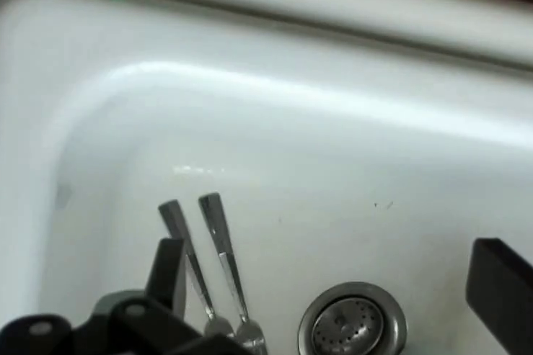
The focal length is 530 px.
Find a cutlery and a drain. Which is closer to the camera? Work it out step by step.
Cutlery: pixel (219, 232), depth ≈ 49.2 cm
Drain: pixel (348, 330), depth ≈ 54.1 cm
Compare the depths: 49.2 < 54.1
Closer: cutlery
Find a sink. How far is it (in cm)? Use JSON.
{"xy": [226, 42], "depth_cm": 28.7}
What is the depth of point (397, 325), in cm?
53.5
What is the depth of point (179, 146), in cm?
47.1
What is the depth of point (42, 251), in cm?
29.9
